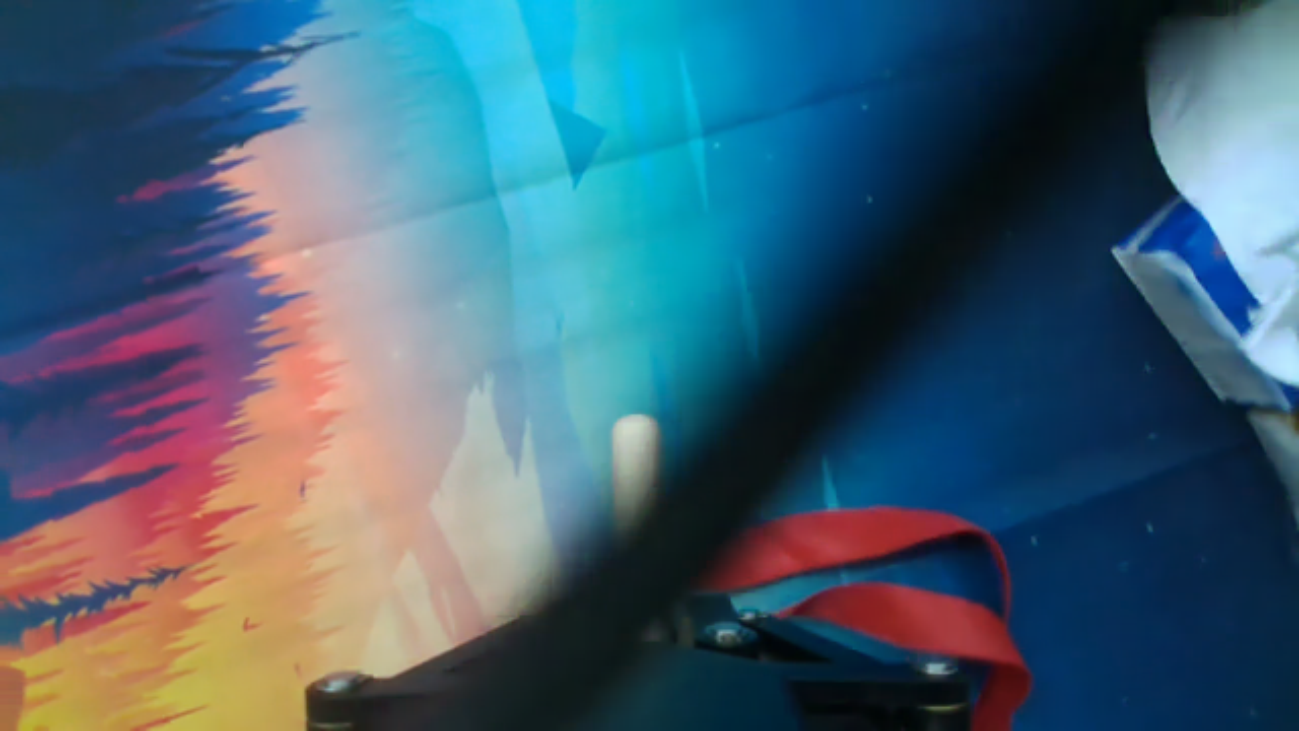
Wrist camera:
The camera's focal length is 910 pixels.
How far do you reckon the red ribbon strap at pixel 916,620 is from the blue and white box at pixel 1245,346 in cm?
18.1
